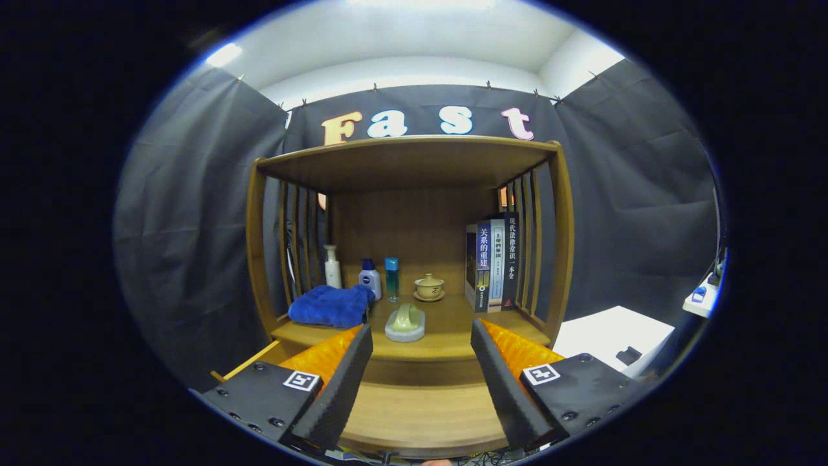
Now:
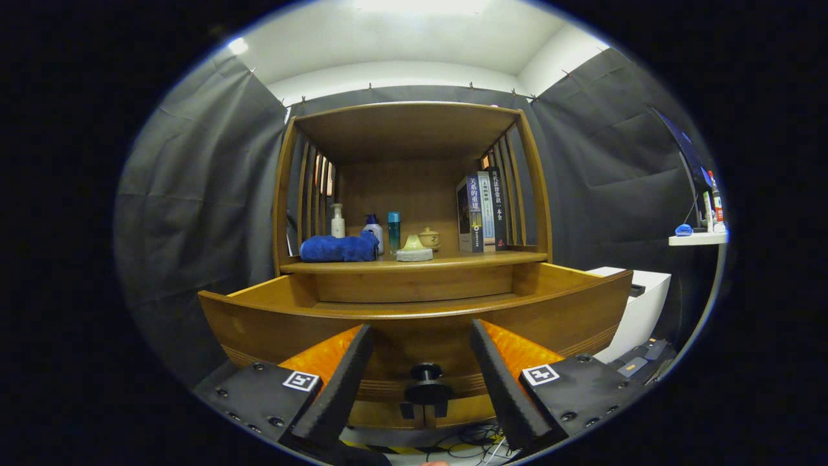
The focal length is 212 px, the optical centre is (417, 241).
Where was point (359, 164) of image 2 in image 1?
[356, 192]
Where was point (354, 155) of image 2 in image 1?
[349, 185]
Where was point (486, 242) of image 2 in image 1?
[492, 303]
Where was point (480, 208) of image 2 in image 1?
[490, 266]
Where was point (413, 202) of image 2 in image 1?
[416, 240]
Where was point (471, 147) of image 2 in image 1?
[488, 179]
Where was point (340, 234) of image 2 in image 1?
[335, 281]
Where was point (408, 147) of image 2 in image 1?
[409, 180]
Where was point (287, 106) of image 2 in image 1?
[287, 110]
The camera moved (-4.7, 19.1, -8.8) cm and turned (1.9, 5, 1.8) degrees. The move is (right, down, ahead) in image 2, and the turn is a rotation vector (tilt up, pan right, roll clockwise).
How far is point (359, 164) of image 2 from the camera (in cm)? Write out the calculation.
Match in image 1: (356, 192)
Lens distortion: too large to triangulate
Depth by eye ~ 78.2 cm
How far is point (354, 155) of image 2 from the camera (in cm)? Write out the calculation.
Match in image 1: (349, 185)
Lens distortion: too large to triangulate
Depth by eye ~ 68.2 cm
